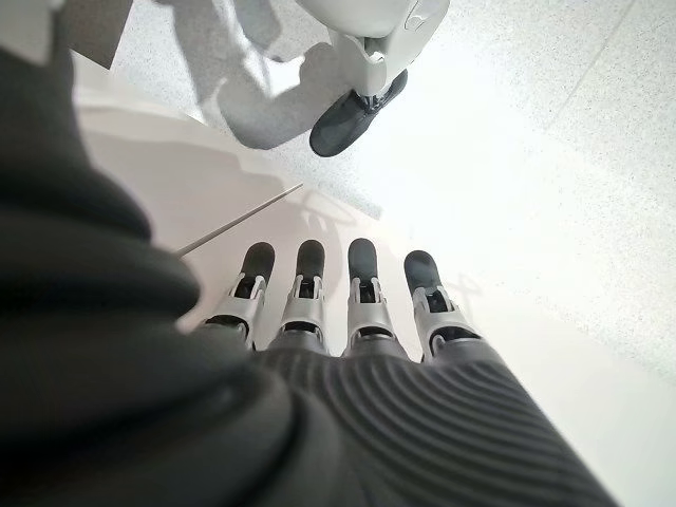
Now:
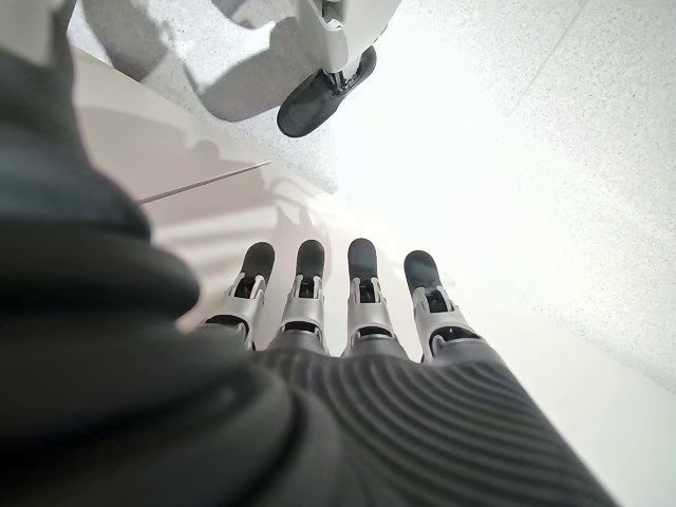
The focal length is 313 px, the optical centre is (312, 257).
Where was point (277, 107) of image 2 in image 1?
[309, 128]
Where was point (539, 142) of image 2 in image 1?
[581, 155]
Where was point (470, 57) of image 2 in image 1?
[505, 71]
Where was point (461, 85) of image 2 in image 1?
[495, 99]
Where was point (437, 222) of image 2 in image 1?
[472, 238]
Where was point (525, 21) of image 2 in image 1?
[562, 33]
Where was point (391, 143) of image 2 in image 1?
[423, 159]
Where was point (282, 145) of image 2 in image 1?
[313, 164]
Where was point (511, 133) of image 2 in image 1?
[551, 146]
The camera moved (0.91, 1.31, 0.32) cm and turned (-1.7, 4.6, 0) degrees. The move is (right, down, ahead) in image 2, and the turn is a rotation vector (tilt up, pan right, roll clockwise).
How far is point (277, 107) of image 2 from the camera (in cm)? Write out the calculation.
Match in image 1: (309, 128)
Lens distortion: small
Corrected for the turn = (309, 128) rotated by (1.7, -4.6, 0) degrees = (284, 116)
Shift in y = 116 − 107 = 9 px, too small to triangulate
Depth by eye ≈ 49.2 cm
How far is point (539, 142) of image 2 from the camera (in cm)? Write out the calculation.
Match in image 1: (581, 155)
Lens distortion: small
Corrected for the turn = (581, 155) rotated by (1.7, -4.6, 0) degrees = (542, 151)
Shift in y = 151 − 142 = 9 px, too small to triangulate
Depth by eye ≈ 51.0 cm
